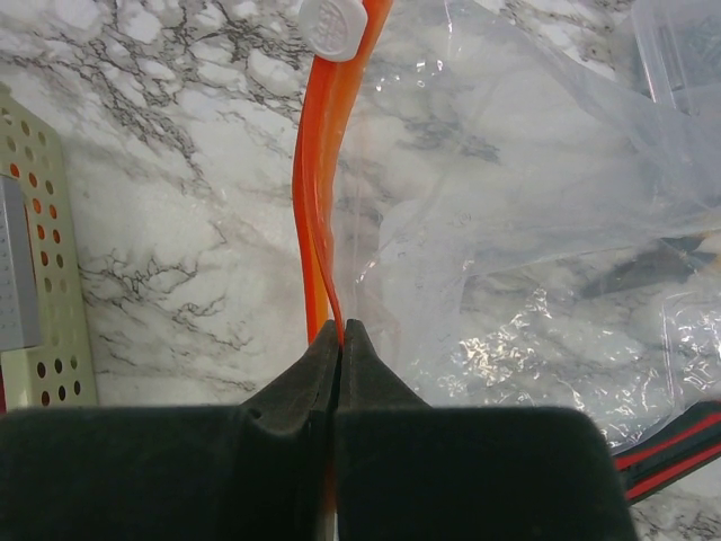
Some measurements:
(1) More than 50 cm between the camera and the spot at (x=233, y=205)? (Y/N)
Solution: N
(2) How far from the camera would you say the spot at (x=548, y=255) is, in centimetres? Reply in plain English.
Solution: The camera is separated from the spot at (x=548, y=255) by 30.2 cm.
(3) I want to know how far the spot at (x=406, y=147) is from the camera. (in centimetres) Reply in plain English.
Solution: The estimated depth of the spot at (x=406, y=147) from the camera is 29.9 cm.
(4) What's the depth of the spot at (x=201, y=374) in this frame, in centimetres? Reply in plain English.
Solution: The estimated depth of the spot at (x=201, y=374) from the camera is 28.0 cm.
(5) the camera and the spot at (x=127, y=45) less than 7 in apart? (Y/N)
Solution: N
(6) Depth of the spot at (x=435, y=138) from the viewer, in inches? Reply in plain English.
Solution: The camera sees the spot at (x=435, y=138) at a depth of 11.9 in.
